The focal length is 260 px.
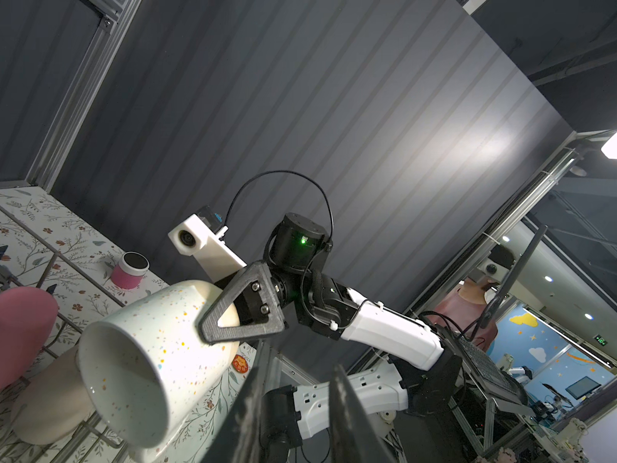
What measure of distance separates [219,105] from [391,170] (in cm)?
45.7

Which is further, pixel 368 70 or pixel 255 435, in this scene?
pixel 368 70

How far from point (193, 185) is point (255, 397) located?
26.98 inches

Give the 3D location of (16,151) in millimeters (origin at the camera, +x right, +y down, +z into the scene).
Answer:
(-689, -176, 574)

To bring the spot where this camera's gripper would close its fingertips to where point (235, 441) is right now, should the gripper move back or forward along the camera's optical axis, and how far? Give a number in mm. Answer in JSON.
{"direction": "back", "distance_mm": 33}

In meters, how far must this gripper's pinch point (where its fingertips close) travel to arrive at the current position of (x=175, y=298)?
0.143

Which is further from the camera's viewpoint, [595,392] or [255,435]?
[595,392]

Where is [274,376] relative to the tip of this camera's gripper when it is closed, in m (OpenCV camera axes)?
(-0.089, 0.320, 0.610)

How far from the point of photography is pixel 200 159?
660mm

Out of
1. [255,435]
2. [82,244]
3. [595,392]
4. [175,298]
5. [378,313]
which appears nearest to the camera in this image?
[255,435]

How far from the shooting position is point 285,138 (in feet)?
2.134

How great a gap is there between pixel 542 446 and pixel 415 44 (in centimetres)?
300.0

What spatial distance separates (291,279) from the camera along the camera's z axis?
0.341m

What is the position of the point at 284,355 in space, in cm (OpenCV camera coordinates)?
(-7.6, 36.1, 80.2)

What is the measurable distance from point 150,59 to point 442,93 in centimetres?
70.1

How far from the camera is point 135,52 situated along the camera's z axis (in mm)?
601

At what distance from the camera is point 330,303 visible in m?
0.354

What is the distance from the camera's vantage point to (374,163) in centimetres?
66.7

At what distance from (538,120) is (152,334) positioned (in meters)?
0.871

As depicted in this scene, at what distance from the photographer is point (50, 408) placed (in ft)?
0.960

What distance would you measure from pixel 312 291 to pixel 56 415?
346 mm

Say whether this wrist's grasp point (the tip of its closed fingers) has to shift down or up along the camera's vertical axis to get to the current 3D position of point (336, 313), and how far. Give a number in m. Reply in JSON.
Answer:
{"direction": "down", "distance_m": 0.053}

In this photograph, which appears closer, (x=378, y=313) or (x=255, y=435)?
(x=255, y=435)

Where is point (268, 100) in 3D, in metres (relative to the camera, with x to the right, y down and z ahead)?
(-0.099, -0.298, 0.629)

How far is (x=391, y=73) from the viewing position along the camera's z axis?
62.0cm

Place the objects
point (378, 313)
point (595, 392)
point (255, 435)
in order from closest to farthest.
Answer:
point (255, 435), point (378, 313), point (595, 392)

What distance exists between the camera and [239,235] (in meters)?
0.708
